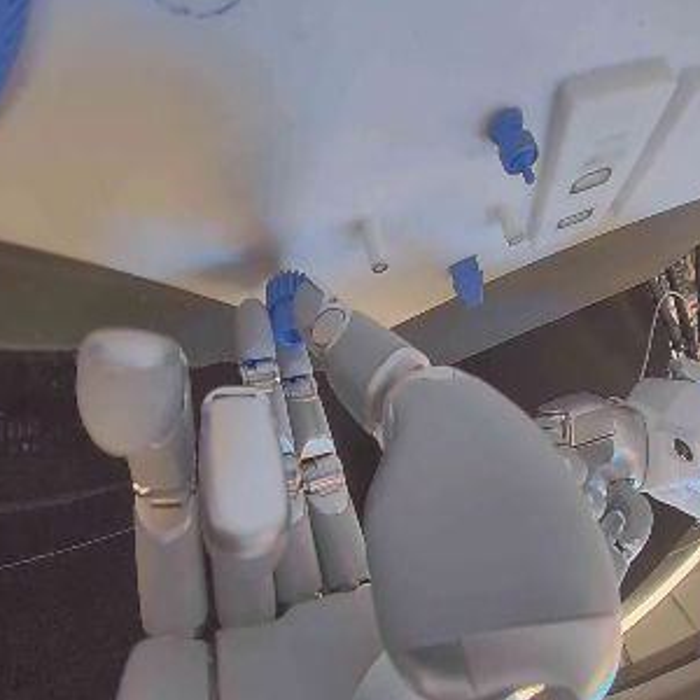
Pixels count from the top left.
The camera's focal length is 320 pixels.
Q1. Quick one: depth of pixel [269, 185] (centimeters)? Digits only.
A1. 10.1

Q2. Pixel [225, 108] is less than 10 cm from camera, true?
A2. yes

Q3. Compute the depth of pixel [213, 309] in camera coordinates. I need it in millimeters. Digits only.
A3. 162

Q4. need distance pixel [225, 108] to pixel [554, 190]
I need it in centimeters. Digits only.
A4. 14.3

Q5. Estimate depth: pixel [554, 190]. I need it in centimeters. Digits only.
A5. 12.9

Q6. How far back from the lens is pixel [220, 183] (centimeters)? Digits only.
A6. 9.3

